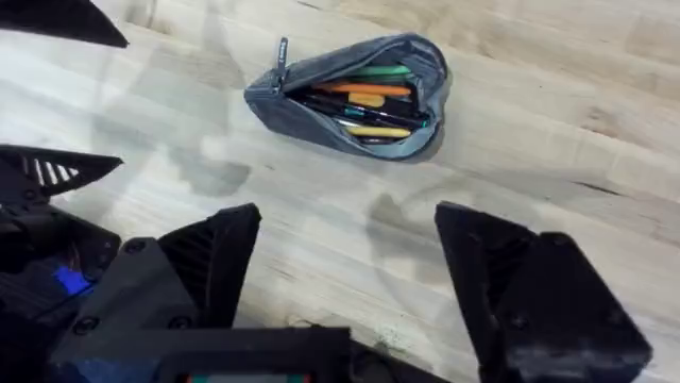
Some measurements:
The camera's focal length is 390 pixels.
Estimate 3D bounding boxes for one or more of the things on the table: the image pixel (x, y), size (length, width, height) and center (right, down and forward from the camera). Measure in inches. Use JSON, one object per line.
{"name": "gray pencil case", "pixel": [268, 98], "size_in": [8.4, 4.7, 3.7], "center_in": [0.4, -4.0, 17.2]}

